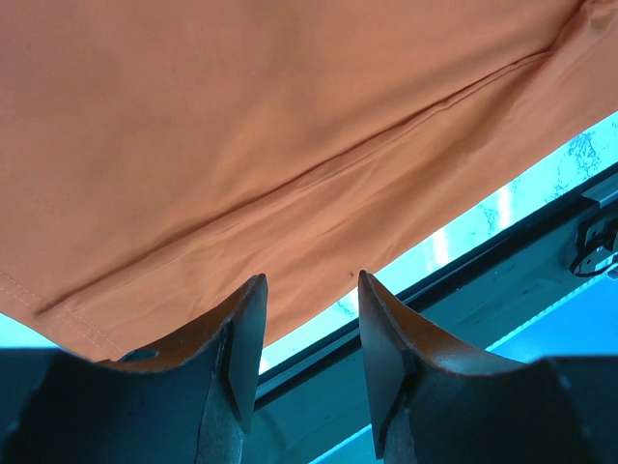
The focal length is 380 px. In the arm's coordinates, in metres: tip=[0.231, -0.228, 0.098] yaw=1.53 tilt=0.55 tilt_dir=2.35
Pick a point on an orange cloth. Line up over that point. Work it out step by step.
Orange cloth: pixel (194, 147)
Spot straight below the gripper: (252, 199)
Error right in the image ~ -0.027 m
Error up in the image ~ 0.035 m
Image right, in the arm's axes = (cos(yaw), sin(yaw)) = (cos(1.53), sin(1.53)) = (0.041, 0.999)
Image up, in the arm's axes = (-sin(yaw), cos(yaw)) = (-0.999, 0.041)
Move = error right * image right + error up * image up = -0.027 * (0.041, 0.999) + 0.035 * (-0.999, 0.041) = (-0.036, -0.026) m
New position = tip + move = (0.231, -0.228) + (-0.036, -0.026) = (0.195, -0.254) m
Distance to move = sqrt((-0.036)**2 + (-0.026)**2) = 0.044 m
Already lined up (within 0.02 m)? 0.044 >= 0.02, so no
